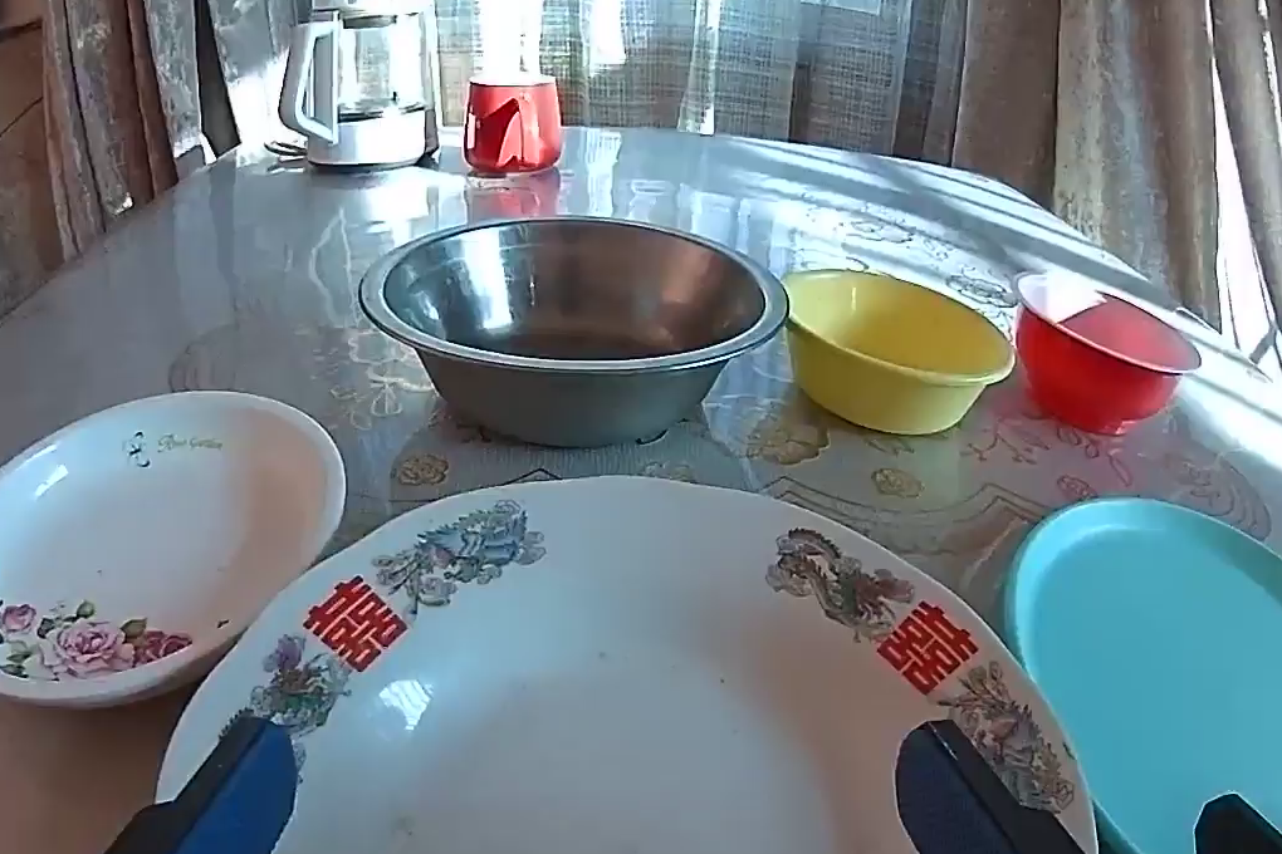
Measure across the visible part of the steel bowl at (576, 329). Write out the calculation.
Actual size ≈ 14.4 cm
Opposite edges: (381, 332), (778, 332)
Size in pixels = 778 − 381 = 397 px
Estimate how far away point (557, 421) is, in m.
0.280
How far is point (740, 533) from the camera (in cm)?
21.3
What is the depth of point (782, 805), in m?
0.172
